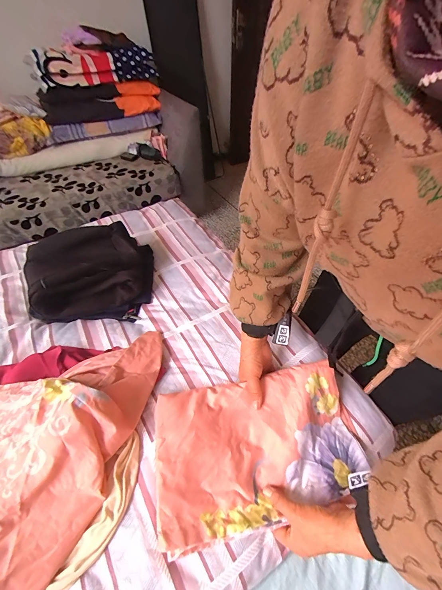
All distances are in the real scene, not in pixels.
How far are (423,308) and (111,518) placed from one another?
1.662 ft

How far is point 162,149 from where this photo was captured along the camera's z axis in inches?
61.81

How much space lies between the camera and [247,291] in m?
0.458

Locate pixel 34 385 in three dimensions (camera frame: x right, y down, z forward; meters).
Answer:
(-0.349, 0.168, 0.503)

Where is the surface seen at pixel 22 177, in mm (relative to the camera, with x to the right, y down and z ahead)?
(-1051, -620, 1426)

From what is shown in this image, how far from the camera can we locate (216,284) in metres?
0.730

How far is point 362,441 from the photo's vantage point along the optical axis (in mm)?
490

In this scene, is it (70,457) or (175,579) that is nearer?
(175,579)

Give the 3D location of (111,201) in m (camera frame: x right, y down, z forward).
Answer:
(-0.572, -0.487, 1.401)

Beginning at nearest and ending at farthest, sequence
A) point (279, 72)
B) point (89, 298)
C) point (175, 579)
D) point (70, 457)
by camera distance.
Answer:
1. point (279, 72)
2. point (175, 579)
3. point (70, 457)
4. point (89, 298)

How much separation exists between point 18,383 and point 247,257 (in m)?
0.492

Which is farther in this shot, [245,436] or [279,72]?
[245,436]

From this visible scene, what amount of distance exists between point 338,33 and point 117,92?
5.466ft

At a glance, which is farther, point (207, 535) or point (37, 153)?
point (37, 153)

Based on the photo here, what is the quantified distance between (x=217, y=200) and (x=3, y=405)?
1.684 m

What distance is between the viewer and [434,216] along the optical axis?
0.525 ft

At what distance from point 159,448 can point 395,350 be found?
0.398m

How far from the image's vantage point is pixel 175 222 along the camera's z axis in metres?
0.921

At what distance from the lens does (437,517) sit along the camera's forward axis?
25.9cm

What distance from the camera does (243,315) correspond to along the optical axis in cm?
47.6

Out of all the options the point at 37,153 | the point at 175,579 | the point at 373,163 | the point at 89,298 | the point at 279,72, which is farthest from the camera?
the point at 37,153

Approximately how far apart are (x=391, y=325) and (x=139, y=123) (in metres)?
1.738

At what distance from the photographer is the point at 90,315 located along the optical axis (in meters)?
0.666
